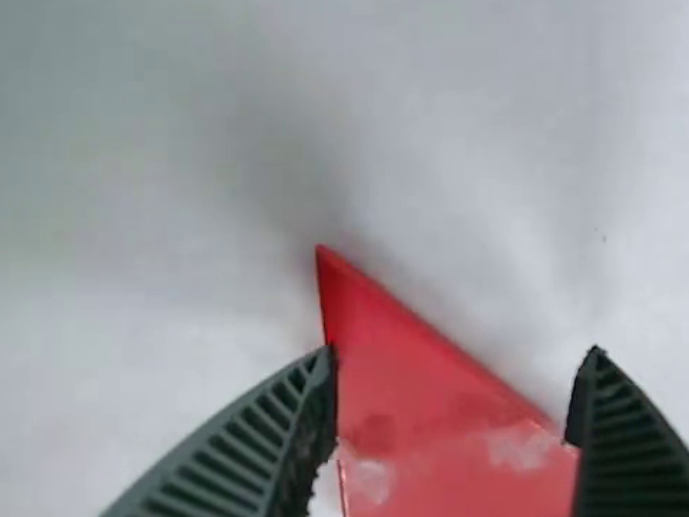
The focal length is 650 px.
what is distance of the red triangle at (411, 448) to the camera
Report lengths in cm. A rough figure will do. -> About 13 centimeters
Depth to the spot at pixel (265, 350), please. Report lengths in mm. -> About 133 millimeters
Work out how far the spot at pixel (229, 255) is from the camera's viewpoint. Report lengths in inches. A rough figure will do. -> About 5 inches
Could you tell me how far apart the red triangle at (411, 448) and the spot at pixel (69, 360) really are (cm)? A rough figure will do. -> About 7 centimeters
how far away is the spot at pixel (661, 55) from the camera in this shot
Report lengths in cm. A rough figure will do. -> About 12 centimeters
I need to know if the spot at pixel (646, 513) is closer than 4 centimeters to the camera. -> No
